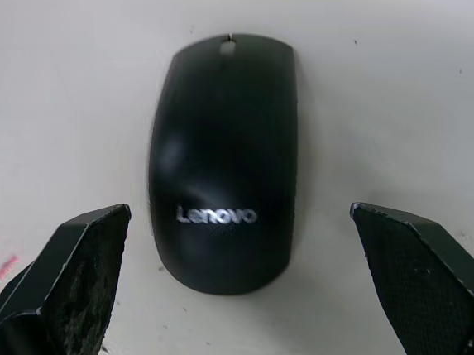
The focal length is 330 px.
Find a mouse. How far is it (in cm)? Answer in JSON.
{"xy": [222, 155], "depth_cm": 11.0}
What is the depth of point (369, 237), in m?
0.092
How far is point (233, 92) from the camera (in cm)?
12.0
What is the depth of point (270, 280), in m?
0.113
